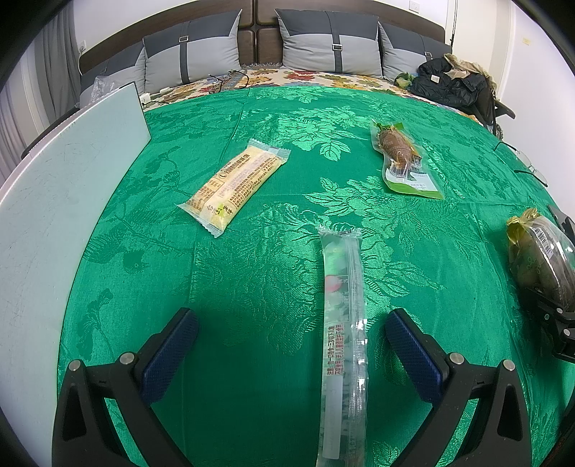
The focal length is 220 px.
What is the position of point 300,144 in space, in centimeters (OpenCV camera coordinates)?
(1.2, -11.1, 22.3)

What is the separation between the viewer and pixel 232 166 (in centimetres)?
16.7

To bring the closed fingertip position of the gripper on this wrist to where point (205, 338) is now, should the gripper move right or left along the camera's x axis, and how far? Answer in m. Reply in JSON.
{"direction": "left", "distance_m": 0.046}

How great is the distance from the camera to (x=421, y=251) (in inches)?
5.53

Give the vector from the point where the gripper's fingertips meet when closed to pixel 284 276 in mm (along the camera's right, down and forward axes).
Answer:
(-3, -17, 0)

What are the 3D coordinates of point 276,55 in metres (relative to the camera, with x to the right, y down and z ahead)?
(-0.073, -1.047, 0.880)

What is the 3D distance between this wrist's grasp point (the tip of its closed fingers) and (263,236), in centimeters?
4.8

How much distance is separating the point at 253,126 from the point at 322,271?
0.22 metres

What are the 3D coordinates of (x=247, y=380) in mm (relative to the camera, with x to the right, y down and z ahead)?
(-21, 67, 96)

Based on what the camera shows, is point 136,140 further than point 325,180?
Yes

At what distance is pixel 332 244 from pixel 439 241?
3.57 inches

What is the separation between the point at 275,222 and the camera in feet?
0.51

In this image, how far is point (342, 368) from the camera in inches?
3.48

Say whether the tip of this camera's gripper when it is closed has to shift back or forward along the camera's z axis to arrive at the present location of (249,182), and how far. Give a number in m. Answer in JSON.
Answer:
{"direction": "forward", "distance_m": 0.033}

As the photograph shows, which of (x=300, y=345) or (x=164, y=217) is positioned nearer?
(x=300, y=345)

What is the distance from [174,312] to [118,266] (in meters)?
0.07

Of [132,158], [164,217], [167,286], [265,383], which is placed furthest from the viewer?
[132,158]

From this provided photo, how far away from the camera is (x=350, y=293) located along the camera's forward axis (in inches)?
4.37

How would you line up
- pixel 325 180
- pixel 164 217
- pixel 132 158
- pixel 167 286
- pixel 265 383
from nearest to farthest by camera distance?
pixel 265 383
pixel 167 286
pixel 164 217
pixel 325 180
pixel 132 158

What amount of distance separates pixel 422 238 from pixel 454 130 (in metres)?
0.37

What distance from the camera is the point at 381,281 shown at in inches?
5.06

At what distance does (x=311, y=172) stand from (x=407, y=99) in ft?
1.51

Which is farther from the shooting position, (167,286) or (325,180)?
(325,180)

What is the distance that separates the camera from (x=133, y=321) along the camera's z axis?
109mm

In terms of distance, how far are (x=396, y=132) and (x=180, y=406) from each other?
29.5cm

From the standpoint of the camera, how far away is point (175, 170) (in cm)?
20.2

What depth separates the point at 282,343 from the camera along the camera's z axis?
0.11m
